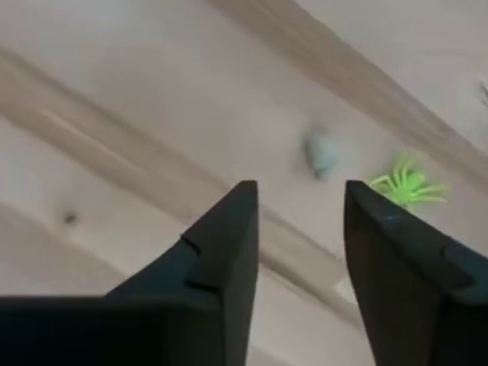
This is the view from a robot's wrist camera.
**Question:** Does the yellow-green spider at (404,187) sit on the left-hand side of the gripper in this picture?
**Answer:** no

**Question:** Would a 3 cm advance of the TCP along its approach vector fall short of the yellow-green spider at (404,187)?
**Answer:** yes

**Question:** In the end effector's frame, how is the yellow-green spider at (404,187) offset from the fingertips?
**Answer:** 4.5 cm right, then 3.0 cm down, then 6.6 cm forward

